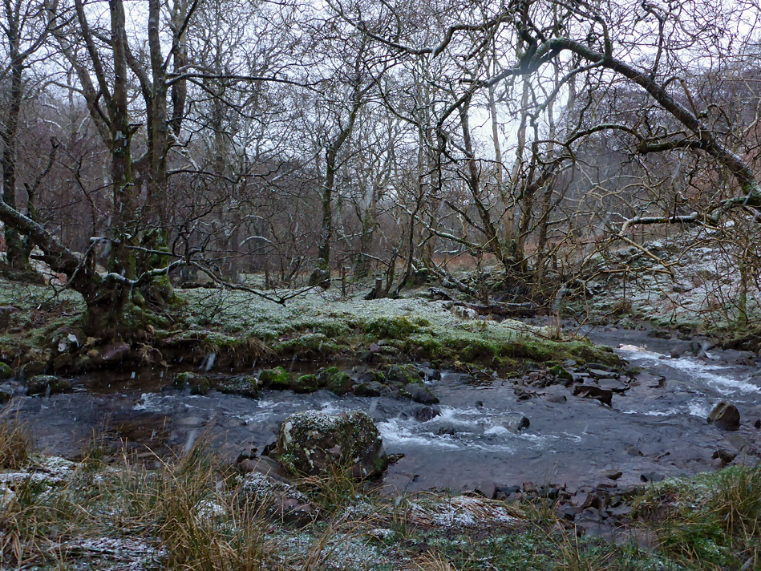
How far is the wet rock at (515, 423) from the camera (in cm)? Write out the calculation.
Edge pixels: (501, 424), (529, 420)
Physical size ≈ 35.4 cm
Size in the image = sqrt((529 - 501)^2 + (424 - 420)^2) = 28 px
Focal length ≈ 540 px
Depth = focal length * physical size / size in the image = 540 * 35.4 / 28 = 682.7 cm
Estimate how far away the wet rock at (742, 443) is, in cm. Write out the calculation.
Edge pixels: (729, 433), (752, 454)
Physical size ≈ 33.6 cm
Size in the image = sqrt((752 - 729)^2 + (454 - 433)^2) = 31 px
Depth = focal length * physical size / size in the image = 540 * 33.6 / 31 = 585.3 cm
